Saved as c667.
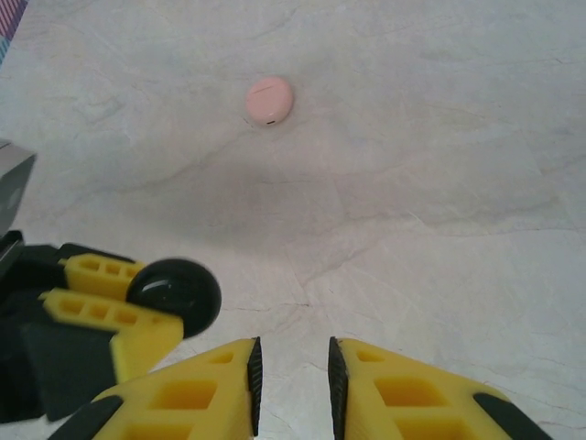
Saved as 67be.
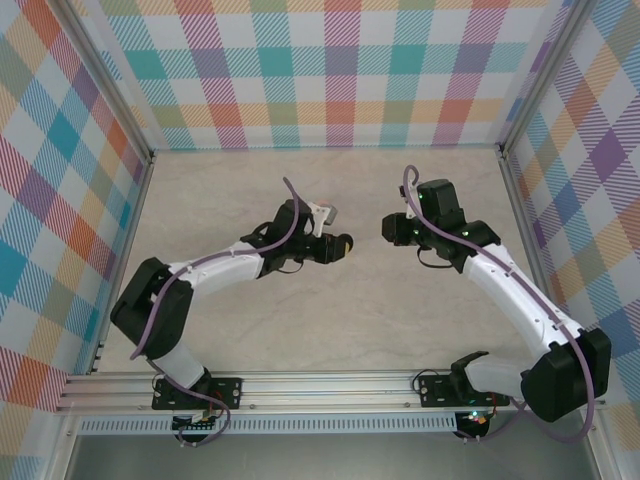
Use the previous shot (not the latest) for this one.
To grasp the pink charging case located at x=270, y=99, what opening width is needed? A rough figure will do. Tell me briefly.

5 cm or so.

